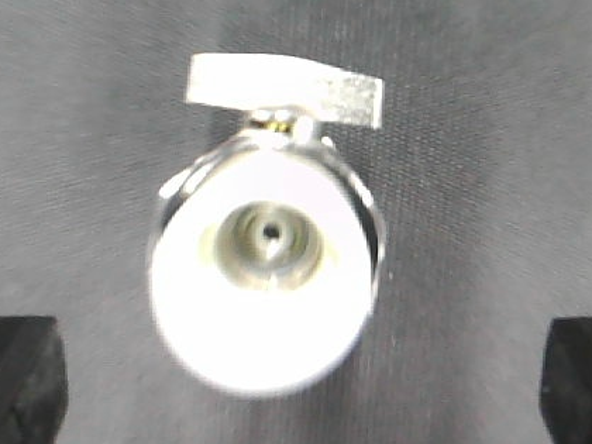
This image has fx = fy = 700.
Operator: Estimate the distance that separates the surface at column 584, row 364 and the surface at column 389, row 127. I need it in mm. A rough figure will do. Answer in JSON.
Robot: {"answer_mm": 127}
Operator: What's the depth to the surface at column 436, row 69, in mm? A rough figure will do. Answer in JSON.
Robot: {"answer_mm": 212}
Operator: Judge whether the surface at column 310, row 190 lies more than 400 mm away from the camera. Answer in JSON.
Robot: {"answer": false}
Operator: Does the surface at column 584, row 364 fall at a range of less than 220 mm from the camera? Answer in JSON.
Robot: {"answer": true}
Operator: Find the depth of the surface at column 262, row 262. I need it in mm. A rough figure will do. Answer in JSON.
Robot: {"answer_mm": 191}
